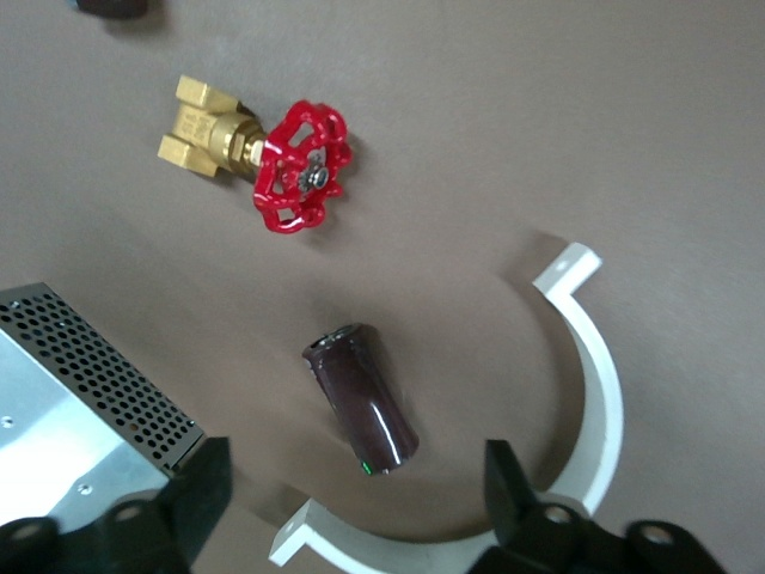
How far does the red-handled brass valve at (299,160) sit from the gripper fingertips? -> 11.0 cm.
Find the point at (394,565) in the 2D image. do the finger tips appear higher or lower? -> Higher.
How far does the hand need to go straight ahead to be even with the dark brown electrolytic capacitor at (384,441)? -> 3.7 cm.
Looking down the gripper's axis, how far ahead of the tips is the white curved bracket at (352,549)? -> 4.9 cm.
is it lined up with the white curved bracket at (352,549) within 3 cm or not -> No.
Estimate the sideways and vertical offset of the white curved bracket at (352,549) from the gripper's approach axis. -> Left: 0.6 cm, then down: 6.5 cm.
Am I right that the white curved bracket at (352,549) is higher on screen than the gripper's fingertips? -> No.
